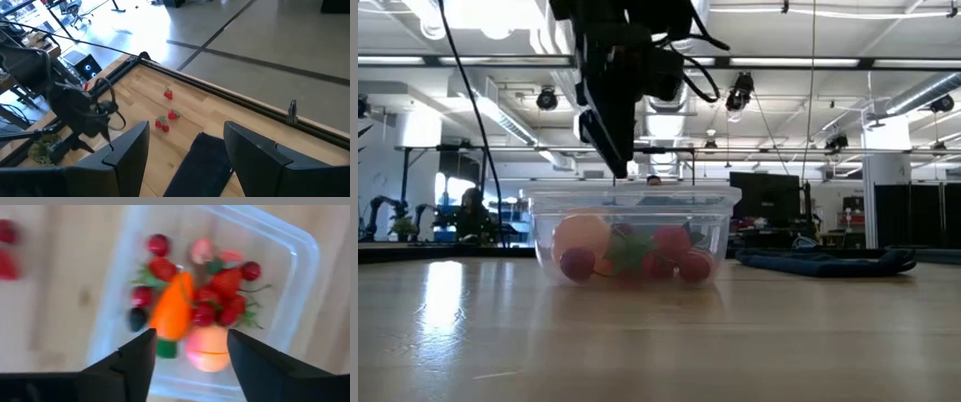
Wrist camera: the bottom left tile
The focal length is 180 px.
**Question:** How much does the wrist need to advance for the fingertips to be even with the peach ball at (208, 348)?
**Answer:** 2.0 inches

**Question:** how far is the peach ball at (208, 348) off the gripper centerline, left or right?
**Answer:** right 0.8 inches

**Question:** vertical offset of the peach ball at (208, 348) from the tool axis in the gripper's frame?
**Answer:** down 1.7 inches

